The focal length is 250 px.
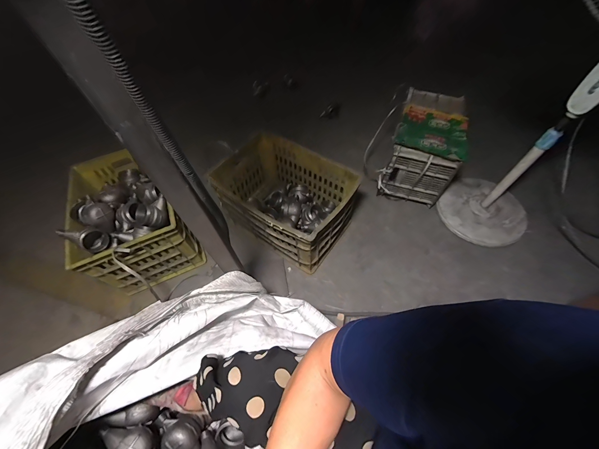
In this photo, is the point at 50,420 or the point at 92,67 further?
the point at 50,420

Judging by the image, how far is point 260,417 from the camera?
0.35m

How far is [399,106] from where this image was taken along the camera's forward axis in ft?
3.87

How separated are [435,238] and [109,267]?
1.31 meters

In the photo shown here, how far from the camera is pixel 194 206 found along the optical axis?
1.475ft

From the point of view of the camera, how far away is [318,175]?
1.10m

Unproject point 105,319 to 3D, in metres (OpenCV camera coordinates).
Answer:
(-0.779, 0.380, 1.020)

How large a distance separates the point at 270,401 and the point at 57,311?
1173mm

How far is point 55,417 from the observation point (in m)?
0.42

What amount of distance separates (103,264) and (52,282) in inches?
18.39

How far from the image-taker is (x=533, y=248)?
1.07 m

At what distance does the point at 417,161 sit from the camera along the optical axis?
1.04 metres

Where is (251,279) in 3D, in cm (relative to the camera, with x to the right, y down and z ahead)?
(-14.1, 16.1, 74.8)

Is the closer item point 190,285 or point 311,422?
point 311,422

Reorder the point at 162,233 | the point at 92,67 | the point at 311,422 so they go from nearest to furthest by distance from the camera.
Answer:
the point at 92,67
the point at 311,422
the point at 162,233

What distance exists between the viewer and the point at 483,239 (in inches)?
43.28

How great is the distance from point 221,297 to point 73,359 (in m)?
0.32

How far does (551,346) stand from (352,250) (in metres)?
0.95

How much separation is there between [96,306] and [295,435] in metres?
1.05

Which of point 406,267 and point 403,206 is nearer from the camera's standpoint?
point 406,267

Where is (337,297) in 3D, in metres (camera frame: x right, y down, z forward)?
(0.150, 0.291, 1.013)

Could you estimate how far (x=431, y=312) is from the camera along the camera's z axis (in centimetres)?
25.0

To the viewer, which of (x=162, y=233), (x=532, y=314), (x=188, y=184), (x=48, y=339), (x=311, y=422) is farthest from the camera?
(x=48, y=339)
